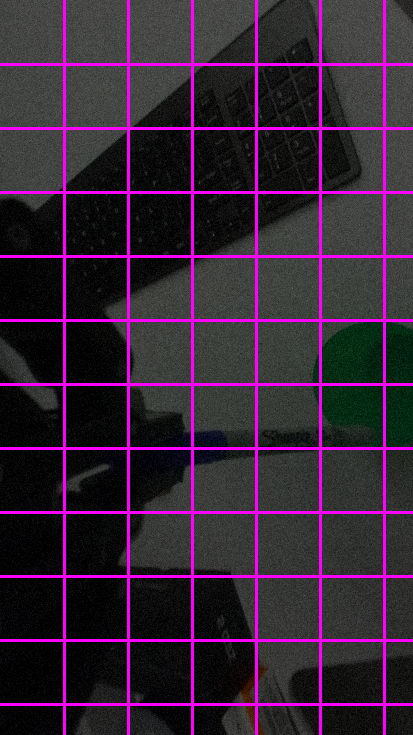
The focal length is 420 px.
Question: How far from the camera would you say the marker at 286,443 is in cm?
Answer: approx. 19.7 centimetres

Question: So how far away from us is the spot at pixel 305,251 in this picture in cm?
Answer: approx. 34.4 centimetres

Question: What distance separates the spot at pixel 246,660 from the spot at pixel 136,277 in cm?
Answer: approx. 41.2 centimetres

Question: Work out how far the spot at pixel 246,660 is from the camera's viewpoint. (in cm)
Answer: approx. 43.1 centimetres

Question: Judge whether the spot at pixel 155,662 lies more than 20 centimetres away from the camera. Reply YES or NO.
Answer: YES

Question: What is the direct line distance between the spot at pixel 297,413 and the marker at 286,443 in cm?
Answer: approx. 17.7 centimetres

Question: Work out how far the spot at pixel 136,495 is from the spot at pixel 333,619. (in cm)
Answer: approx. 34.3 centimetres

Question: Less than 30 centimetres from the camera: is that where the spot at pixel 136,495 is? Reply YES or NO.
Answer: YES

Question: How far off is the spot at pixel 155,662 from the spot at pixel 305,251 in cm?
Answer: approx. 42.2 centimetres

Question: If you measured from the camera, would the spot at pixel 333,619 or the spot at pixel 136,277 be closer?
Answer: the spot at pixel 333,619

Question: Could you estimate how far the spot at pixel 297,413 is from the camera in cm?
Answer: approx. 36.9 centimetres

